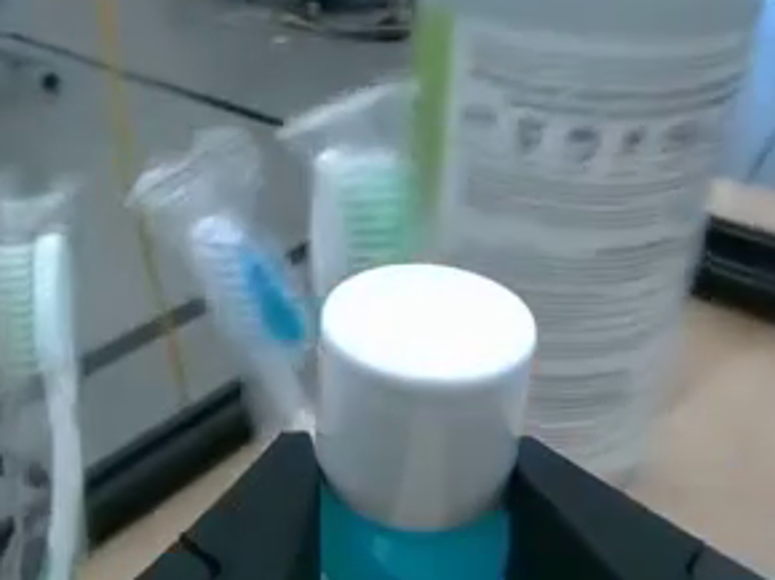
To grasp the white cap seen at 423,324, the gripper must open about 0.9 in.
